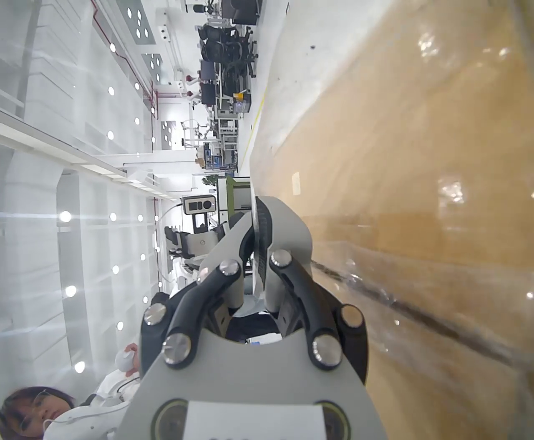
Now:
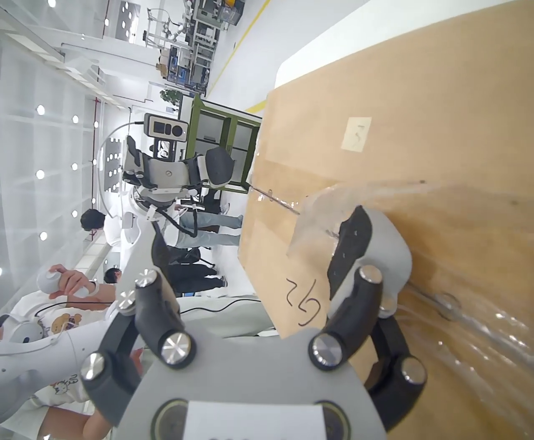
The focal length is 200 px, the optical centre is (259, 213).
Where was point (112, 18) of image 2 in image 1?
[157, 135]
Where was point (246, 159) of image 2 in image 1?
hidden
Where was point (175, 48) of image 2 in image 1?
[207, 144]
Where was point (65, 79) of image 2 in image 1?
[129, 189]
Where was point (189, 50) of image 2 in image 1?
[218, 141]
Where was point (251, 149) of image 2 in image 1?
hidden
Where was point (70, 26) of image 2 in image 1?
[127, 149]
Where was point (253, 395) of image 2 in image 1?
on the gripper
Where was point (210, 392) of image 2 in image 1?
on the gripper
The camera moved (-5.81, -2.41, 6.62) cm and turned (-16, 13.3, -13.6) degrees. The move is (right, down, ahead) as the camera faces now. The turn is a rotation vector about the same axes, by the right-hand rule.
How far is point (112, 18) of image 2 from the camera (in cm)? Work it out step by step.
Same point in image 1: (157, 135)
Lens distortion: too large to triangulate
Depth ≈ 432.2 cm
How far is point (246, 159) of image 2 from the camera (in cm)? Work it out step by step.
Same point in image 1: hidden, so can't triangulate
Depth ≈ 183.6 cm
